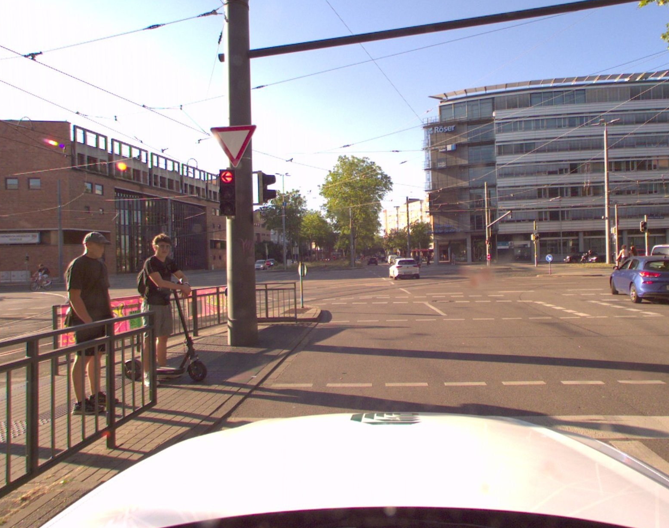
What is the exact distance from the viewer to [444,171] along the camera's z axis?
204ft

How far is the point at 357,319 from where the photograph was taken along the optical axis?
10342 mm

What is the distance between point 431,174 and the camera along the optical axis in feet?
207

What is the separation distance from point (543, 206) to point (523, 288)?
44.6m

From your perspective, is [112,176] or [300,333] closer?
[300,333]

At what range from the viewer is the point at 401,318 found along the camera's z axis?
10.3 m

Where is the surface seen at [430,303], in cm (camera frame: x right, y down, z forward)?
(318, 128, 1329)

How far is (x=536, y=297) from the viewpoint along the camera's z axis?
14198mm

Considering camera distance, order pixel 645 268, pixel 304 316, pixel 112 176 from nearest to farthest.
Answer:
pixel 304 316 → pixel 645 268 → pixel 112 176

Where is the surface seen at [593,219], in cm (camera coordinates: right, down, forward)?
(3628, -616, 5425)

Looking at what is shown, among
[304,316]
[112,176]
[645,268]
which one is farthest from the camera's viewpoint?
[112,176]

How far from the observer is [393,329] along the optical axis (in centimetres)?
865

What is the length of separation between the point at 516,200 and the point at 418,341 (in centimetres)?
5608

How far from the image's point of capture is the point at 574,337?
7335 millimetres

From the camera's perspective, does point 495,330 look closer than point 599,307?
Yes

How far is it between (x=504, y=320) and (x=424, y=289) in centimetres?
930

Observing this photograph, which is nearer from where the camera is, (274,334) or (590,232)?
(274,334)

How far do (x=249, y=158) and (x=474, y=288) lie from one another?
44.4 feet

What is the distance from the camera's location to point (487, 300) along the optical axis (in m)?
13.8

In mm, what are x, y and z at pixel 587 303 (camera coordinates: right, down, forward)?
(7836, 1206, 12069)

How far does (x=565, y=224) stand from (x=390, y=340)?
5727 centimetres

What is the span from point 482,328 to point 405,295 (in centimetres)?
802

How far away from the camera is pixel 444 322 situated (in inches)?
372
